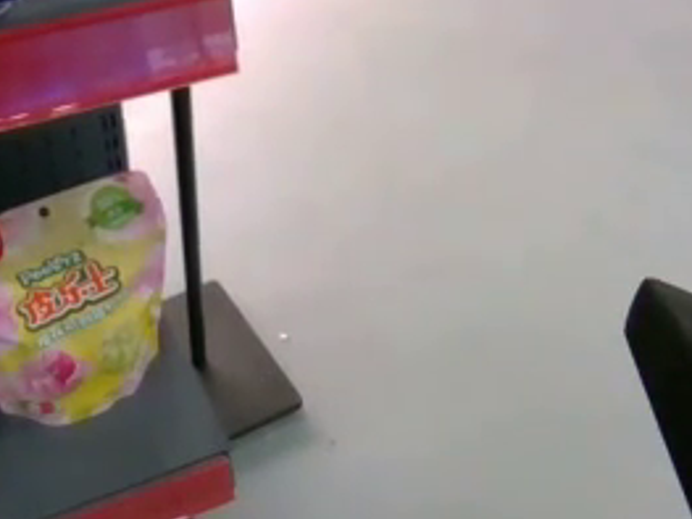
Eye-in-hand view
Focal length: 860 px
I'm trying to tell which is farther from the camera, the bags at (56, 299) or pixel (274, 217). pixel (274, 217)
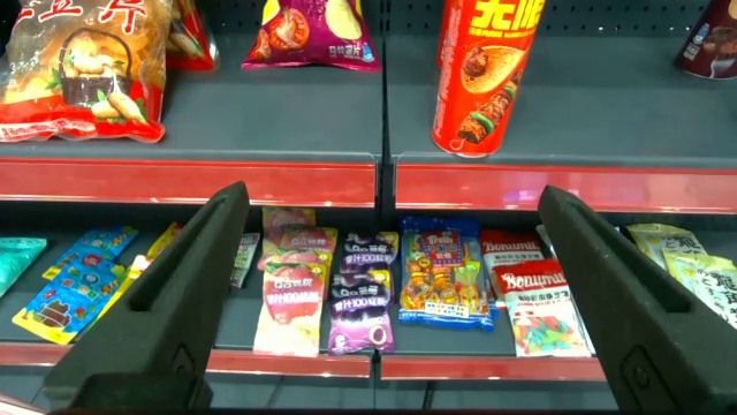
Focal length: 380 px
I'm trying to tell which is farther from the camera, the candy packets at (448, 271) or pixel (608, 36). candy packets at (448, 271)
